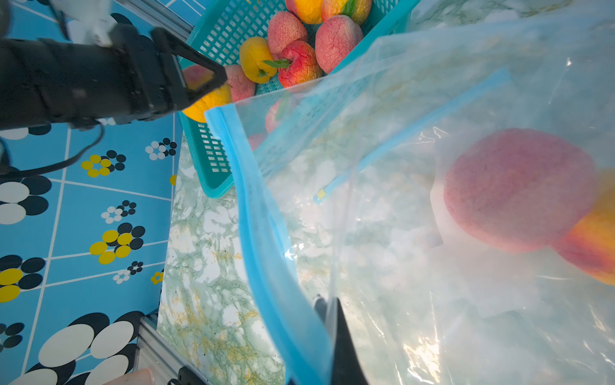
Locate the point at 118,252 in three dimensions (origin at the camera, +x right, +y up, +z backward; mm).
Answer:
(-483, -144, -513)

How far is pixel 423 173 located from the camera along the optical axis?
27.3 cm

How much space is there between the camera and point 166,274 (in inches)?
20.48

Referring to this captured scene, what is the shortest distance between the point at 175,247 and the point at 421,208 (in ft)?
1.76

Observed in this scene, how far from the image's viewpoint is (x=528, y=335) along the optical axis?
0.688 ft

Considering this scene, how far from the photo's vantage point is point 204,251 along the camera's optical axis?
457mm

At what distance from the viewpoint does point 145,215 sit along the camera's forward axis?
0.55 metres

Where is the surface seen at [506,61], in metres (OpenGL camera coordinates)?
(0.215, 0.136, -0.246)

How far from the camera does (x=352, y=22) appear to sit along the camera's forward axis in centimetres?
26.9

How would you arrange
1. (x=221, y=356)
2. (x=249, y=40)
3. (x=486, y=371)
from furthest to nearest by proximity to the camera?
1. (x=221, y=356)
2. (x=249, y=40)
3. (x=486, y=371)

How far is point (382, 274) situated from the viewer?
0.28 metres

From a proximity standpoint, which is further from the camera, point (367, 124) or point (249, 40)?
point (249, 40)

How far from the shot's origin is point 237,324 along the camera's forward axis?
39.1 cm

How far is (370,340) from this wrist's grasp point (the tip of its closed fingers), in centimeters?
23.4

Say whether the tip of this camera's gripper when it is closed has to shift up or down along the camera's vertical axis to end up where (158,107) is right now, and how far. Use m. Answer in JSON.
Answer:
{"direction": "up", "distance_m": 0.121}

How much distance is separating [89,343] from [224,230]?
0.42 m

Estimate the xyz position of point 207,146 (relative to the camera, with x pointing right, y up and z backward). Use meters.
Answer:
(-0.177, 0.062, -0.338)

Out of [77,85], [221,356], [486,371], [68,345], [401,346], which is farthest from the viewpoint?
[68,345]

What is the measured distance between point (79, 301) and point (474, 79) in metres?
0.82

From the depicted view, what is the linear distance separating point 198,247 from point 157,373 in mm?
305

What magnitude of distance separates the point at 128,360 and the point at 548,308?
2.778 ft

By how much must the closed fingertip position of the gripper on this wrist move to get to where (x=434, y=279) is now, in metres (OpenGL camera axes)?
(0.136, -0.050, -0.160)

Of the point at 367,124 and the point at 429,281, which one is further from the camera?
the point at 367,124

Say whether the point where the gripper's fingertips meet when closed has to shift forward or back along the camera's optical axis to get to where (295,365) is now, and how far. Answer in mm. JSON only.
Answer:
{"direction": "back", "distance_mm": 35}

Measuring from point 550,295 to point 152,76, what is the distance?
0.42 metres

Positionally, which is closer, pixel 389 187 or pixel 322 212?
pixel 389 187

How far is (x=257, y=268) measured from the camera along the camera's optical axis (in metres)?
0.08
